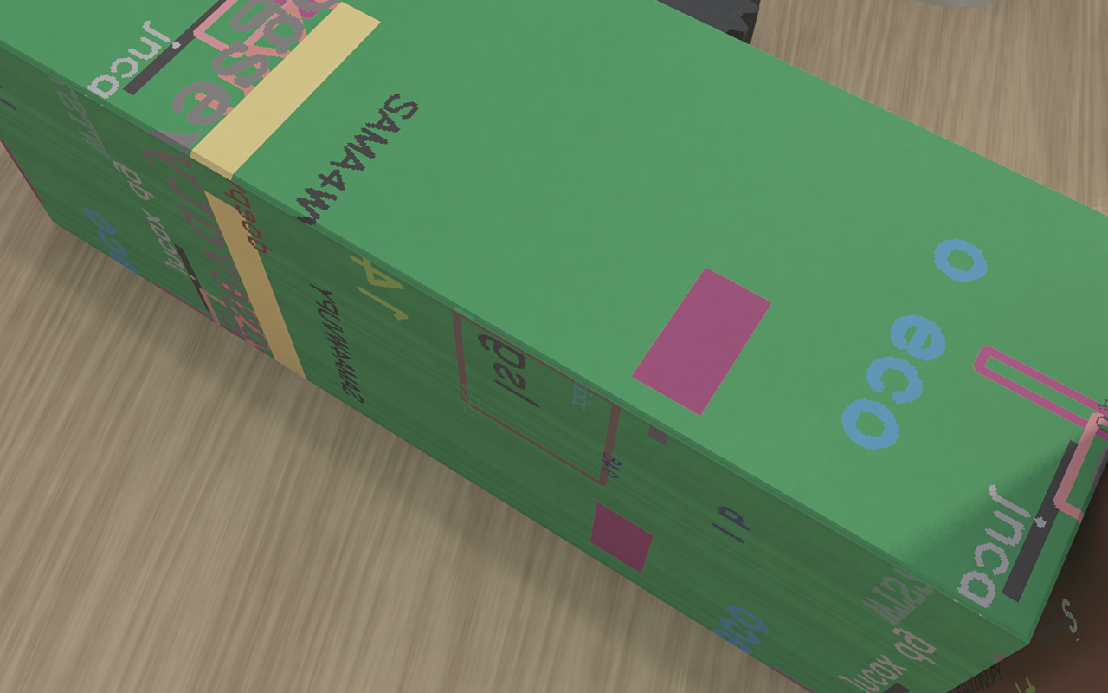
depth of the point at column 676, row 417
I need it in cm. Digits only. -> 16.0
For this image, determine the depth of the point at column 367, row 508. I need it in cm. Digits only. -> 22.8
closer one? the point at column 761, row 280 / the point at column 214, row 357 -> point at column 761, row 280
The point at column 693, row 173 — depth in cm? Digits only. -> 18.0
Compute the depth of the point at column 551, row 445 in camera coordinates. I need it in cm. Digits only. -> 18.9
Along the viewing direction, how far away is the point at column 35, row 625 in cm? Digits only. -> 21.5
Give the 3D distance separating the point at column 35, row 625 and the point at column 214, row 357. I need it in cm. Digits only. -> 6.4
